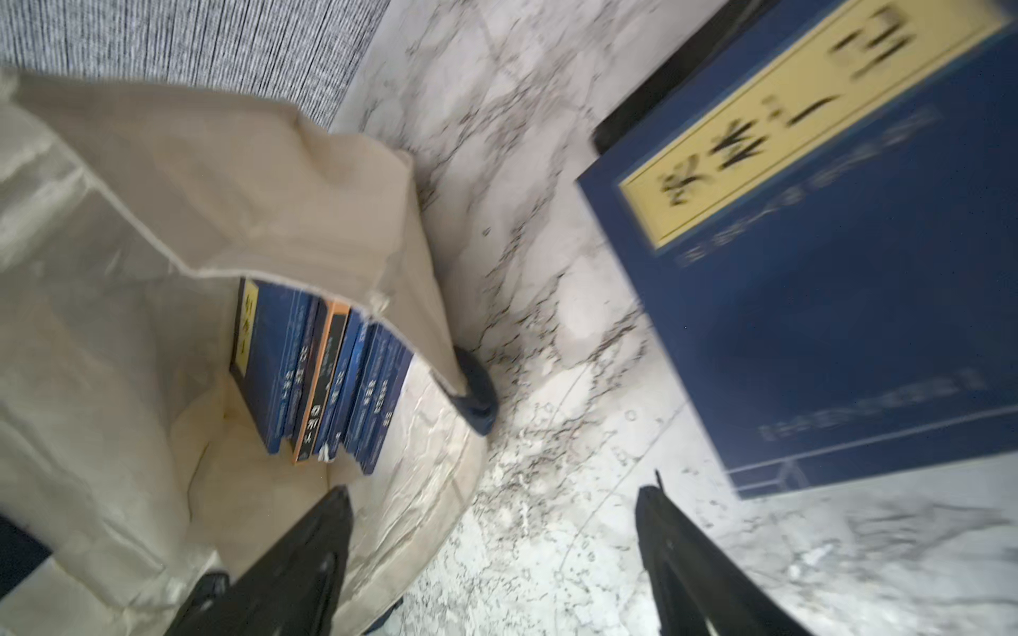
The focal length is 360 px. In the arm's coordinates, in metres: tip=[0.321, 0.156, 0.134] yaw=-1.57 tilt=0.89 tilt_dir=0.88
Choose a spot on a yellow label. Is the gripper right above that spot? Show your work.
Yellow label: at (878, 45)
Where the gripper would land: (664, 428)
Offset right in the image ~ 0.076 m
Offset up in the image ~ 0.113 m
Image right, in the arm's axes = (cos(yaw), sin(yaw)) = (cos(-1.57), sin(-1.57)) = (0.001, -1.000)
Image up, in the arm's axes = (-sin(yaw), cos(yaw)) = (1.000, 0.001)
Move = offset right * image right + offset up * image up = 0.076 * (0.001, -1.000) + 0.113 * (1.000, 0.001) = (0.113, -0.076) m
Target = tip + move = (0.321, 0.156) + (0.113, -0.076) = (0.434, 0.080) m
Distance to move = sqrt(0.113**2 + (-0.076)**2) = 0.136 m
Lined up (within 0.02 m)? 0.136 >= 0.02, so no
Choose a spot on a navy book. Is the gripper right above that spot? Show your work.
Navy book: at (804, 200)
Where the gripper would land: (664, 428)
Offset right in the image ~ 0.061 m
Offset up in the image ~ 0.080 m
Image right, in the arm's axes = (cos(yaw), sin(yaw)) = (cos(-1.57), sin(-1.57)) = (0.001, -1.000)
Image up, in the arm's axes = (-sin(yaw), cos(yaw)) = (1.000, 0.001)
Move = offset right * image right + offset up * image up = 0.061 * (0.001, -1.000) + 0.080 * (1.000, 0.001) = (0.080, -0.061) m
Target = tip + move = (0.321, 0.156) + (0.080, -0.061) = (0.401, 0.095) m
Distance to move = sqrt(0.080**2 + (-0.061)**2) = 0.101 m
Lined up (within 0.02 m)? 0.101 >= 0.02, so no
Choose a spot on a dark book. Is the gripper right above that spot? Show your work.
Dark book: at (330, 336)
Where the gripper would land: (664, 428)
Offset right in the image ~ -0.214 m
Offset up in the image ~ 0.041 m
Image right, in the arm's axes = (cos(yaw), sin(yaw)) = (cos(-1.57), sin(-1.57)) = (0.001, -1.000)
Image up, in the arm's axes = (-sin(yaw), cos(yaw)) = (1.000, 0.001)
Move = offset right * image right + offset up * image up = -0.214 * (0.001, -1.000) + 0.041 * (1.000, 0.001) = (0.041, 0.214) m
Target = tip + move = (0.321, 0.156) + (0.041, 0.214) = (0.362, 0.370) m
Distance to move = sqrt(0.041**2 + 0.214**2) = 0.218 m
Lined up (within 0.02 m)? 0.218 >= 0.02, so no
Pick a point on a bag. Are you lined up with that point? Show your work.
Bag: at (101, 418)
Where the gripper would land: (664, 428)
Offset right in the image ~ -0.270 m
Offset up in the image ~ -0.008 m (as if seen from straight overhead; perspective puts the point's pixel above the landing spot)
Image right, in the arm's axes = (cos(yaw), sin(yaw)) = (cos(-1.57), sin(-1.57)) = (0.001, -1.000)
Image up, in the arm's axes = (-sin(yaw), cos(yaw)) = (1.000, 0.001)
Move = offset right * image right + offset up * image up = -0.270 * (0.001, -1.000) + (-0.008) * (1.000, 0.001) = (-0.008, 0.270) m
Target = tip + move = (0.321, 0.156) + (-0.008, 0.270) = (0.313, 0.426) m
Distance to move = sqrt((-0.008)**2 + 0.270**2) = 0.270 m
Lined up (within 0.02 m)? 0.270 >= 0.02, so no
